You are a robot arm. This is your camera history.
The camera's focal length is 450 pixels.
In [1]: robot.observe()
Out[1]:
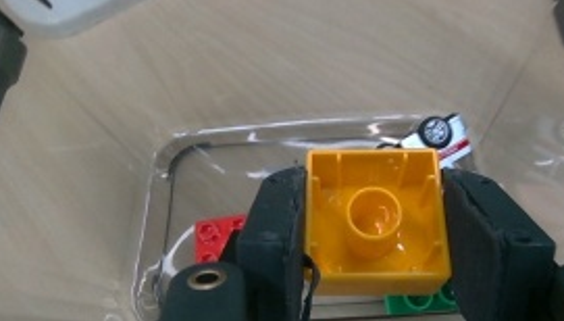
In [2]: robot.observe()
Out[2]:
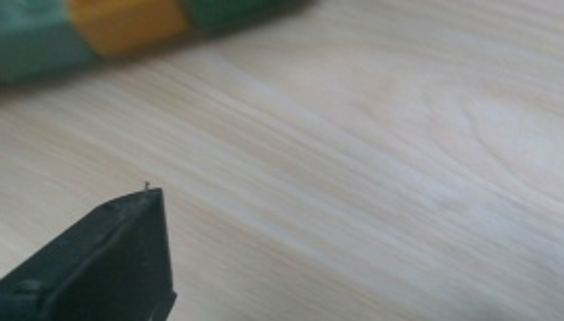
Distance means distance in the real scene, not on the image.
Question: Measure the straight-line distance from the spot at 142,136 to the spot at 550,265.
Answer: 12.9 cm.

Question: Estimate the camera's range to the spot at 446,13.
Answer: 16.1 cm.

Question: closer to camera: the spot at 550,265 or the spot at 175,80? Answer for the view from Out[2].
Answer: The spot at 550,265.

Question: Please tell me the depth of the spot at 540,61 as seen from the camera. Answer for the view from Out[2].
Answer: 14.6 cm.

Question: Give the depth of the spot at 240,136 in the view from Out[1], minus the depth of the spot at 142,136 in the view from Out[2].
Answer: 13.3 cm.

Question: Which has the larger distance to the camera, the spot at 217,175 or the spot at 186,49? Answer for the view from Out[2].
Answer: The spot at 186,49.

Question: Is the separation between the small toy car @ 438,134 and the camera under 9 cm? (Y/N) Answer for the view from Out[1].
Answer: N.

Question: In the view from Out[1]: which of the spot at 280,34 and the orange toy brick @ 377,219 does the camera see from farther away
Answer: The spot at 280,34.

